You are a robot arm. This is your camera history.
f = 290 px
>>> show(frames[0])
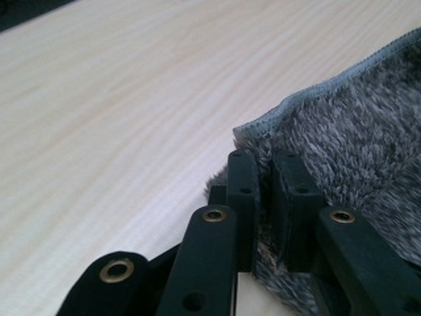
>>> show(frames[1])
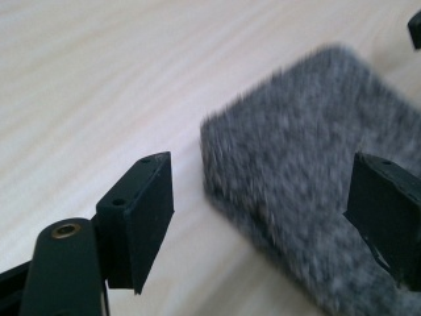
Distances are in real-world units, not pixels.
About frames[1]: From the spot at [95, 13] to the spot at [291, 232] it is 23.3 cm.
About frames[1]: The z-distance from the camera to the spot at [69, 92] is 20.4 cm.
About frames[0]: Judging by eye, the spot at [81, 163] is 21.3 cm from the camera.
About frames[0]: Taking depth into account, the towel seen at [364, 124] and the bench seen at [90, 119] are 20.6 cm apart.
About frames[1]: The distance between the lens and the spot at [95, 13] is 24.6 cm.
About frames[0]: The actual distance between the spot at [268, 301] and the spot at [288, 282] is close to 1.6 cm.
